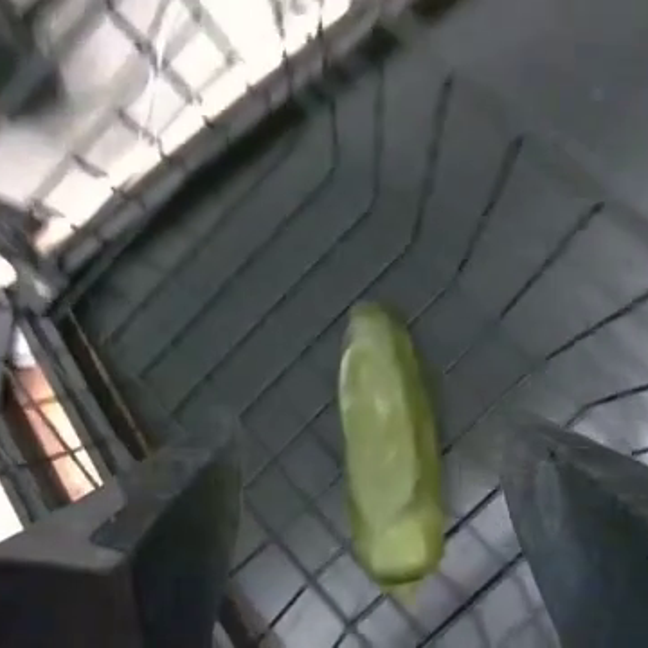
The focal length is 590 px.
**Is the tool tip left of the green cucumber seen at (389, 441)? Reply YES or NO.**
YES

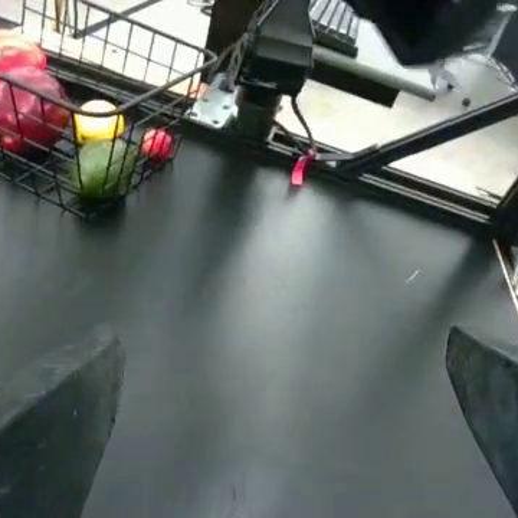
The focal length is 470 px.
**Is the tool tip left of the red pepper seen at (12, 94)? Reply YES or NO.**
NO

